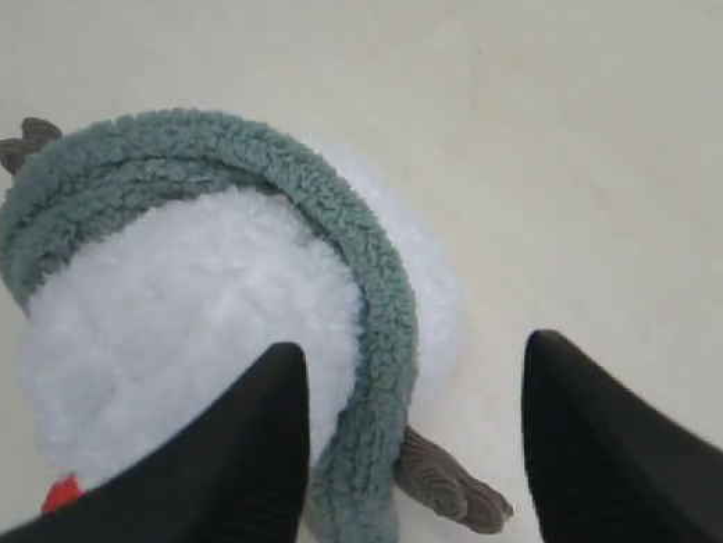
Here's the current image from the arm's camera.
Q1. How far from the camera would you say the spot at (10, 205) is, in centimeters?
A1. 22 centimeters, roughly.

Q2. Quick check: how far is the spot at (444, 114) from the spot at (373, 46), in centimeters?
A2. roughly 6 centimeters

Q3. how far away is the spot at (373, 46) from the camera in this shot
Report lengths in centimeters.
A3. About 41 centimeters.

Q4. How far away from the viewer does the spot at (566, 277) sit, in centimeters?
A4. Maybe 38 centimeters.

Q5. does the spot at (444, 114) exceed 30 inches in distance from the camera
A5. No

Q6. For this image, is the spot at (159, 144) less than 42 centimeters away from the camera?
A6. Yes

